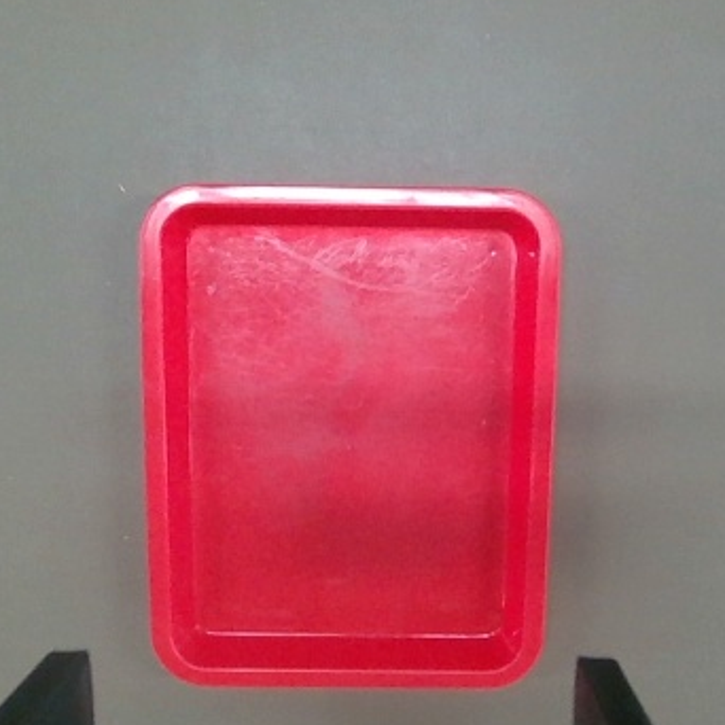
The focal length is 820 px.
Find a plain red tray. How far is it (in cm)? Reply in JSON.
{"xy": [350, 342], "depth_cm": 55.1}
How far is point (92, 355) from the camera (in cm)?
55.1
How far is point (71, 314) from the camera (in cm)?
54.7
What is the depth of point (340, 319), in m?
0.548
